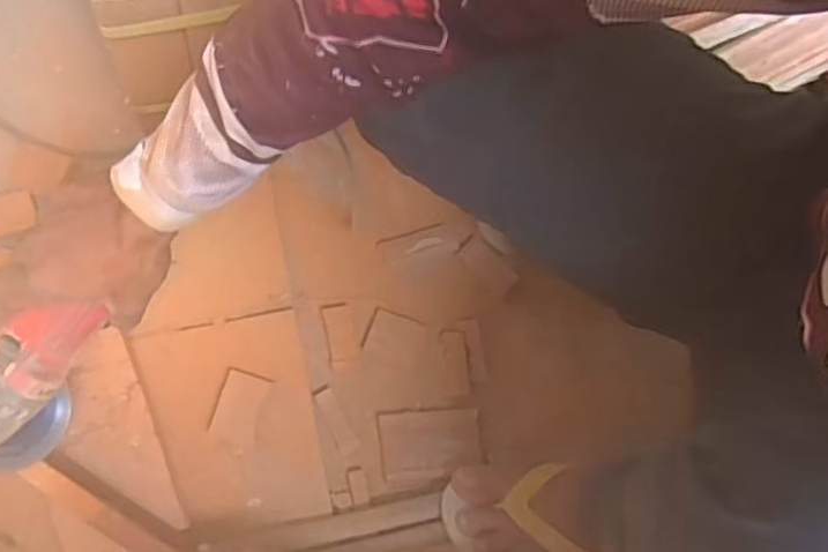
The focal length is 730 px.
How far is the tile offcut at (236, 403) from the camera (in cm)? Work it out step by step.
Opposite edges: (251, 373), (227, 444)
Physical size ≈ 7.1 cm
Size in the image = sqrt((251 - 227)^2 + (444 - 373)^2) = 75 px
Distance from the camera = focal length * physical size / size in the image = 730 * 7.1 / 75 = 69.1 cm
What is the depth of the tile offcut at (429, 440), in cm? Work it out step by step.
Opposite edges: (379, 444), (480, 445)
Physical size ≈ 9.6 cm
Size in the image = sqrt((480 - 379)^2 + (445 - 444)^2) = 101 px
Distance from the camera = focal length * physical size / size in the image = 730 * 9.6 / 101 = 69.4 cm
